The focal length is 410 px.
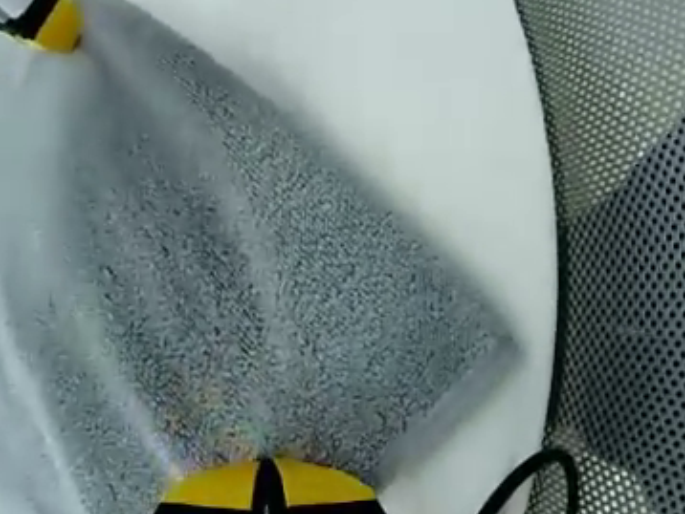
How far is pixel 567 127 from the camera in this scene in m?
0.12

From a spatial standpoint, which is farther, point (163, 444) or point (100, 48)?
point (100, 48)

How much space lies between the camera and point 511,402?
0.360 feet

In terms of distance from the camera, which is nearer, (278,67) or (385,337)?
(385,337)

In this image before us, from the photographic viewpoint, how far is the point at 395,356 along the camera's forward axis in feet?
0.36

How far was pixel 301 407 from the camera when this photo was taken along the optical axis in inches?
4.36

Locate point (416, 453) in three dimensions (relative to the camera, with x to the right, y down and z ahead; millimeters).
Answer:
(24, 59, 111)

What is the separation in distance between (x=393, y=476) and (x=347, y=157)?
10.1 cm

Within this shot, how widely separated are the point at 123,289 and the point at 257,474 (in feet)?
0.25

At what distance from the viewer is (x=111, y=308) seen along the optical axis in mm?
124

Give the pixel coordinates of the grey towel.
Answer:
[165,272]

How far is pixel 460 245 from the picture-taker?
0.12 m

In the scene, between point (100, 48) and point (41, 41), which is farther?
point (100, 48)

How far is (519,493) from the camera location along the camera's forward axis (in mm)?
105

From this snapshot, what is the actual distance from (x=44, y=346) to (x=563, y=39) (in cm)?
23.8

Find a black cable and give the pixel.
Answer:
(573, 493)

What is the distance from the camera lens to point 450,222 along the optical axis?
11.9 centimetres

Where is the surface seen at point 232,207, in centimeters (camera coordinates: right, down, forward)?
(-3.4, -1.6, 12.1)

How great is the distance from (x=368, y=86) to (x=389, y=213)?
0.147 feet
